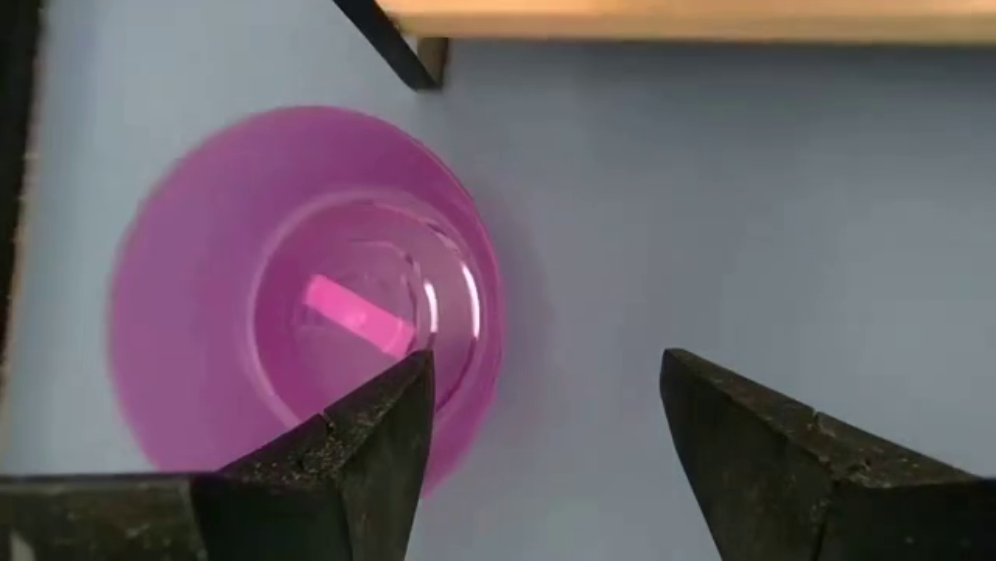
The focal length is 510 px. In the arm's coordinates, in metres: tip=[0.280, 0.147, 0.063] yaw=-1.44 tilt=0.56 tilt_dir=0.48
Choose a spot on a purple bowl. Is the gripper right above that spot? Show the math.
Purple bowl: pixel (296, 296)
Going straight down, the gripper lands at: (574, 375)
Offset right in the image ≈ -0.104 m
Offset up in the image ≈ 0.030 m
Image right, in the arm's axes = (cos(yaw), sin(yaw)) = (cos(-1.44), sin(-1.44)) = (0.130, -0.991)
Image up, in the arm's axes = (-sin(yaw), cos(yaw)) = (0.991, 0.130)
Move = offset right × image right + offset up × image up = -0.104 × (0.130, -0.991) + 0.030 × (0.991, 0.130) = (0.016, 0.107) m
New position = tip + move = (0.280, 0.147) + (0.016, 0.107) = (0.296, 0.254) m
Length of the move = √(0.016² + 0.107²) = 0.108 m
Lined up (within 0.02 m)? 0.108 ≥ 0.02, so no
